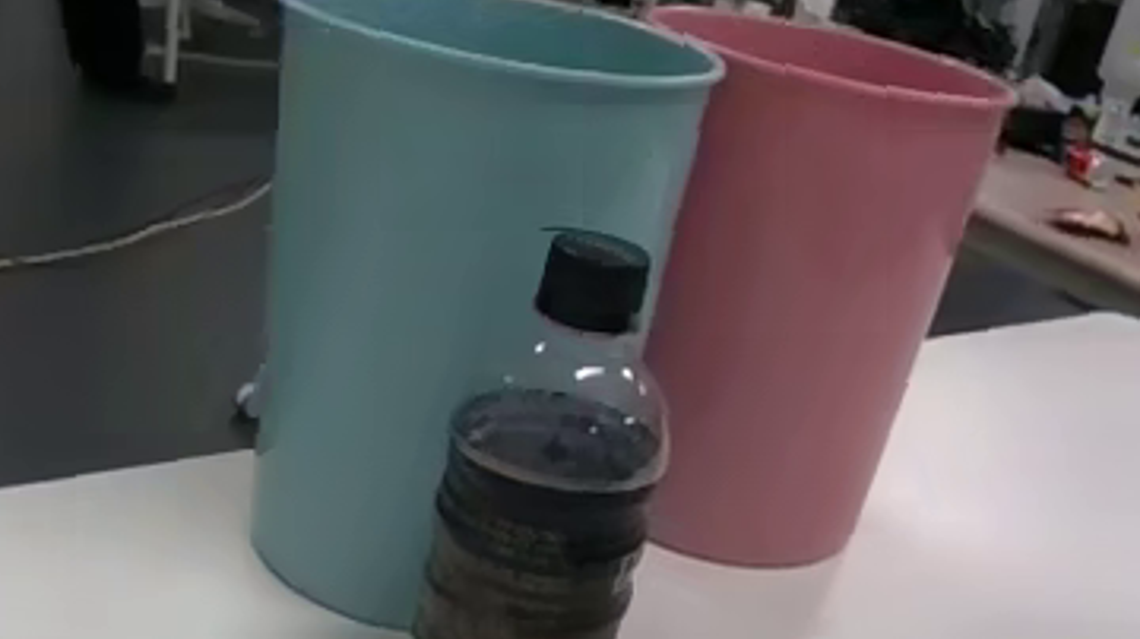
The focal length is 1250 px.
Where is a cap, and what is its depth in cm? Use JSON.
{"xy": [587, 283], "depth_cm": 35.3}
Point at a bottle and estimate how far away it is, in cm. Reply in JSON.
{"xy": [539, 536], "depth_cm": 36.8}
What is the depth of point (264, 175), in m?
3.927
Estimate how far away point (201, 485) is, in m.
0.561
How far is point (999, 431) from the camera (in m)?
0.776
